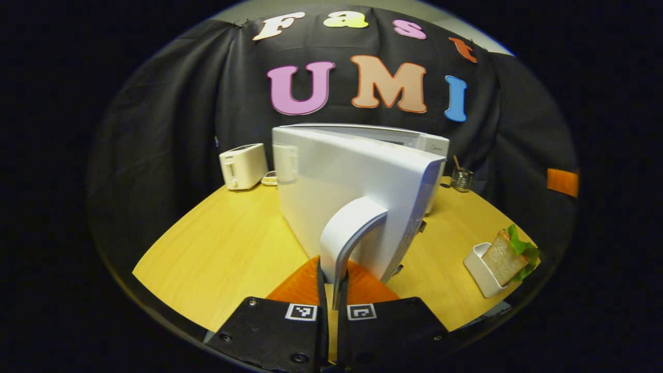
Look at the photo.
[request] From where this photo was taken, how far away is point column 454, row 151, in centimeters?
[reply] 68.4 centimeters
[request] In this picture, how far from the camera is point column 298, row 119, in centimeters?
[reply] 67.9 centimeters
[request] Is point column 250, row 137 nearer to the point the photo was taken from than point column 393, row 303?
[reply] No
